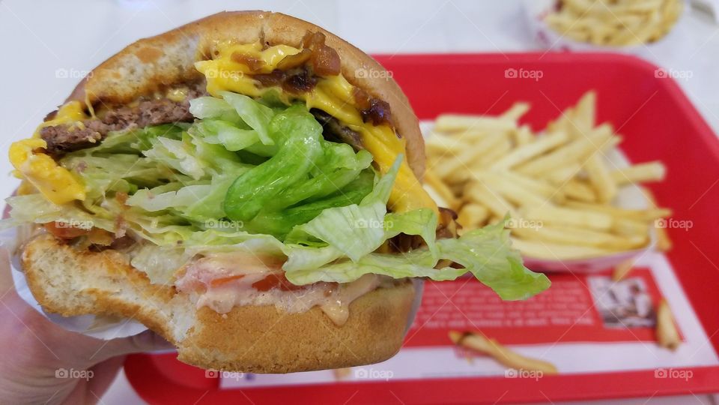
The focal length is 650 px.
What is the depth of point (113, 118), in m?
0.17
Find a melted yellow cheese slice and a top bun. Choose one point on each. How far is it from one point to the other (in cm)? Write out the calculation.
Melted yellow cheese slice: at (323, 100), depth ~ 16.8 cm
Top bun: at (241, 29), depth ~ 16.8 cm
Gap in the image plane ~ 2.8 cm
Depth gap = 16.8 - 16.8 = 0.0 cm
Distance = sqrt(gap in the image plane**2 + depth gap**2) = sqrt(2.8**2 + 0.0**2) = 2.8 cm
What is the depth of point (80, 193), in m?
0.17
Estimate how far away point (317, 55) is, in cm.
16.3
